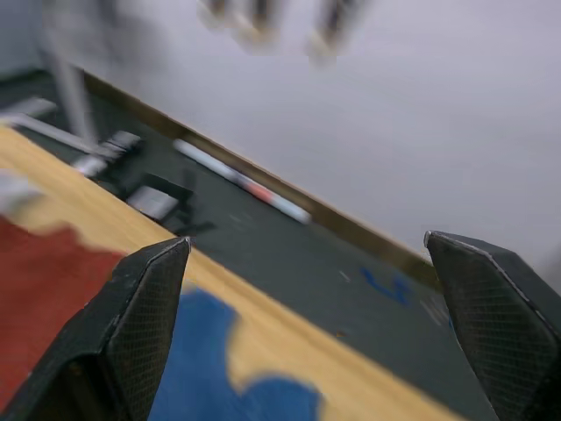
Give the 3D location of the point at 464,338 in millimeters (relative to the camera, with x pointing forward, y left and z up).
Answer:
(84, -45, -32)

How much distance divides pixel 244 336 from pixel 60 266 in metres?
0.170

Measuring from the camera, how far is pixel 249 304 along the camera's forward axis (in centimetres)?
29.6

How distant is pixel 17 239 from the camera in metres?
0.304

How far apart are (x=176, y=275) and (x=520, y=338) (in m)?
0.079

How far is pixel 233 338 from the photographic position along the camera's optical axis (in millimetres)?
273

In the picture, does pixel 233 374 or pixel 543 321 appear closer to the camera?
pixel 543 321

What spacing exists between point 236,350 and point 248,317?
0.096ft

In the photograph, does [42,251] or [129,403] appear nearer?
[129,403]

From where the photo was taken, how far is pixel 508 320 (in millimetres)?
67

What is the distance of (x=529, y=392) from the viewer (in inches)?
2.46

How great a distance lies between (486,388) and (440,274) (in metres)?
0.032

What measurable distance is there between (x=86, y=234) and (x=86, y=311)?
293mm

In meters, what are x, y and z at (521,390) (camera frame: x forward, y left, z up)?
(0.065, -0.046, -0.035)

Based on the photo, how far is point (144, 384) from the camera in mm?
69

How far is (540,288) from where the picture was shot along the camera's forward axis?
0.065 metres

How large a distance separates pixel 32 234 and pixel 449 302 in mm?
348

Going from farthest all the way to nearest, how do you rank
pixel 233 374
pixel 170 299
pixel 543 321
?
pixel 233 374, pixel 170 299, pixel 543 321

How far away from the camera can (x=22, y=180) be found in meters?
0.348

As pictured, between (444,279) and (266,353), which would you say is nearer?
(444,279)

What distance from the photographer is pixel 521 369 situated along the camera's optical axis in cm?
6.5

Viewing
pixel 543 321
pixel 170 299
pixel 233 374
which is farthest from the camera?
pixel 233 374

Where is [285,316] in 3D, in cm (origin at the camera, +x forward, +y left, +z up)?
(29.3, -0.4, -9.2)
